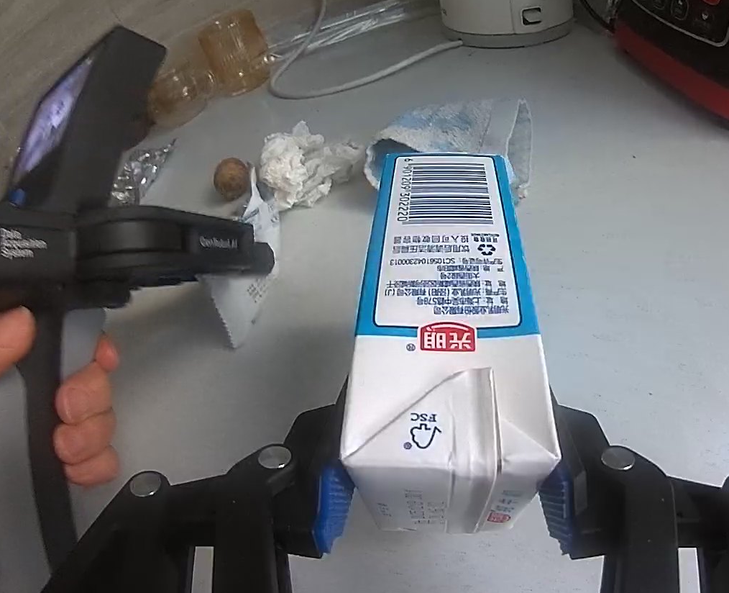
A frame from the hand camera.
farther from camera (the spot at pixel (574,384) vs the spot at pixel (103,10)): The spot at pixel (103,10).
the spot at pixel (567,170) camera depth: 0.247m.
lens-to-spot at pixel (624,98) distance: 0.276m.
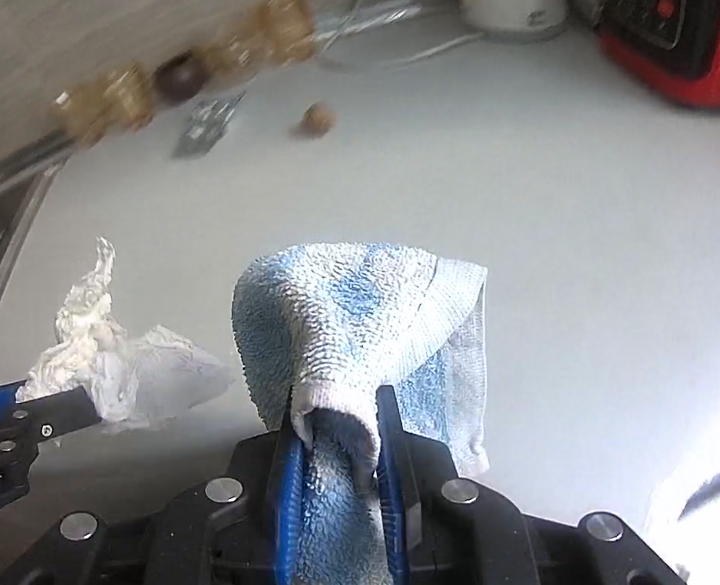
farther from camera (the spot at pixel (94,421) vs the spot at pixel (21,495)): The spot at pixel (94,421).
the spot at pixel (306,72) camera depth: 0.583m.
lens-to-spot at pixel (282,547) distance: 0.067m.
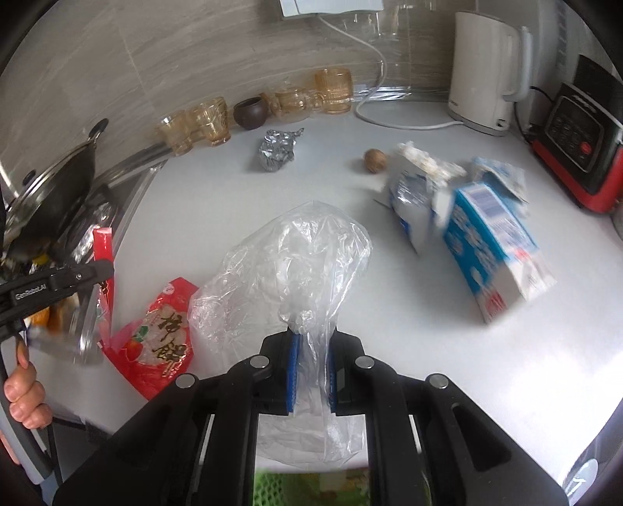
farther from camera (the spot at pixel (179,169) vs the spot at pixel (329,344)): The spot at pixel (179,169).
the spot at pixel (506,189) camera depth: 0.209m.
lens-to-spot at pixel (516,242) distance: 0.127m.
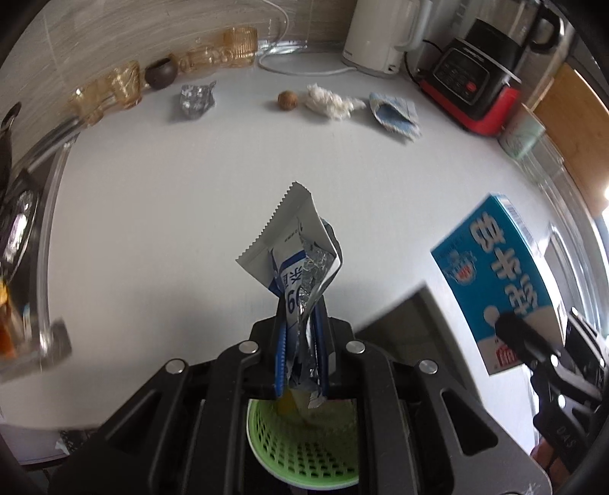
farther from camera (the spot at pixel (447,164) vs the spot at pixel (491,324)): The spot at pixel (447,164).
the spot at pixel (405,252) camera depth: 0.225m.
lens-to-spot at pixel (483,320) distance: 0.109m.
